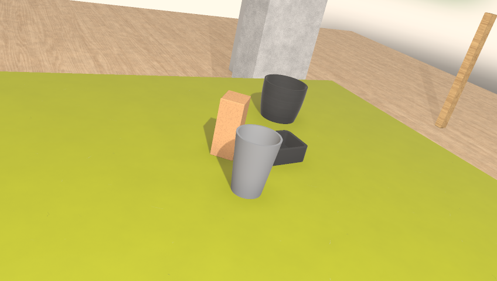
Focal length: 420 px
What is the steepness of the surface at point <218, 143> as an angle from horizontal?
Around 90°
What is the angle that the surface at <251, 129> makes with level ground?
Around 84°
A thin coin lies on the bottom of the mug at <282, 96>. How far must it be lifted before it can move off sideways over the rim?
Around 7.6 centimeters
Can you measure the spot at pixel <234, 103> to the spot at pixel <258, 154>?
Around 12.2 centimeters
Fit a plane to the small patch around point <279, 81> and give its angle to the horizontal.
Around 89°
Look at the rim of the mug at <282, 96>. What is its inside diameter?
Around 8.7 centimeters
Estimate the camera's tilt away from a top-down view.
Around 64°
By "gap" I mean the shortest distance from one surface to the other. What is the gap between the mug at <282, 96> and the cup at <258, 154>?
Around 24.0 centimeters
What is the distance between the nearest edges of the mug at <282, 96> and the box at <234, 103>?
Around 15.9 centimeters
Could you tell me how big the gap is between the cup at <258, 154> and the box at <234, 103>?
Around 4.9 centimeters
